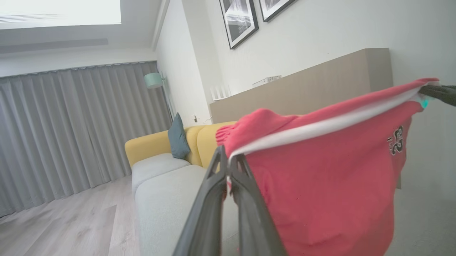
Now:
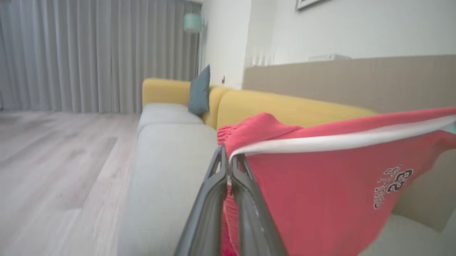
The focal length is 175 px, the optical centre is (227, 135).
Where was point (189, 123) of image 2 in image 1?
[177, 168]
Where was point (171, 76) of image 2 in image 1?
[149, 132]
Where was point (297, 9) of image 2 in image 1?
[231, 48]
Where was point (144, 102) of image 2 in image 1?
[131, 163]
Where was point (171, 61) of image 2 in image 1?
[144, 117]
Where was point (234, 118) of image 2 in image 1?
[212, 151]
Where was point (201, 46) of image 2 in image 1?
[167, 95]
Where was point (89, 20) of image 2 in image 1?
[60, 108]
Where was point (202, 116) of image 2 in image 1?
[187, 158]
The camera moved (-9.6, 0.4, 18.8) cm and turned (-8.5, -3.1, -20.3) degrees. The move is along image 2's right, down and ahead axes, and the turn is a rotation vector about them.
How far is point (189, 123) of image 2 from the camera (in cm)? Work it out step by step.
In image 1: (177, 168)
Lens distortion: small
Corrected for the turn = (177, 168) rotated by (8.5, 3.1, 20.3) degrees = (184, 125)
Parallax in x = 184 - 189 = -5 px, too small to triangulate
Depth by eye ~ 148.4 cm
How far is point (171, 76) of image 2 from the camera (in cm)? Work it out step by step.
In image 1: (149, 132)
Lens distortion: small
Corrected for the turn = (149, 132) rotated by (8.5, 3.1, 20.3) degrees = (169, 81)
Parallax in y = 81 - 76 = 5 px, too small to triangulate
Depth by eye ~ 332.1 cm
